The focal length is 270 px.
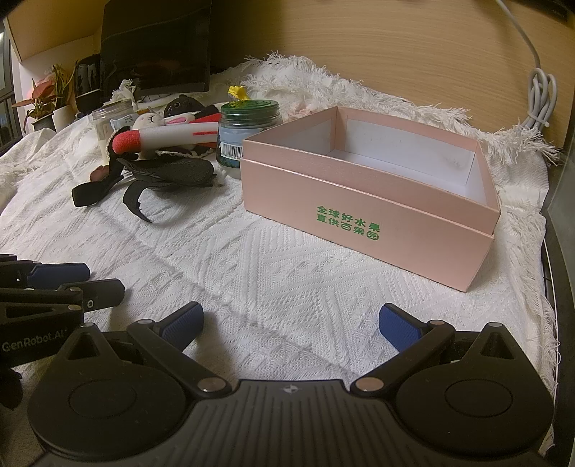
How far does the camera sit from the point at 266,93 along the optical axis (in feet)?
1.270

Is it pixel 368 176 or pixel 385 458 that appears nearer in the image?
pixel 385 458

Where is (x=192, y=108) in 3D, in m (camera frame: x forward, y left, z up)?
(0.380, 0.166, 0.228)

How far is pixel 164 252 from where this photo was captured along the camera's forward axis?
195mm

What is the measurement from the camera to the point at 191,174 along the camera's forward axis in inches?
10.11

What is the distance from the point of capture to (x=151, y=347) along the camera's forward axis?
69 mm

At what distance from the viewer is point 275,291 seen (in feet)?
0.552

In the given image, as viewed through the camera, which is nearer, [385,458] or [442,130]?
[385,458]

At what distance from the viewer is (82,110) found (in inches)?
27.65

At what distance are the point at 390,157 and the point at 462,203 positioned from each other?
21.1 centimetres

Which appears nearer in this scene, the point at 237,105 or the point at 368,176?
the point at 368,176

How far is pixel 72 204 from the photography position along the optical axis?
26.3 centimetres

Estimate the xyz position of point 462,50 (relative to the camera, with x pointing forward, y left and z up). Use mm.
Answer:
(234, -231, 265)

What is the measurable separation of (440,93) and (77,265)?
1.506ft

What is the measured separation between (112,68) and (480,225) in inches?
40.00

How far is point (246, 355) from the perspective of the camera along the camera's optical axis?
0.435 ft

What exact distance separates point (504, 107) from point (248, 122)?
0.333 m

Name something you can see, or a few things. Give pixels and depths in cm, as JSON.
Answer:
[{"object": "pink box", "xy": [367, 212], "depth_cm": 17.4}, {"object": "white knitted cloth", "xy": [252, 273], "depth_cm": 18.0}]
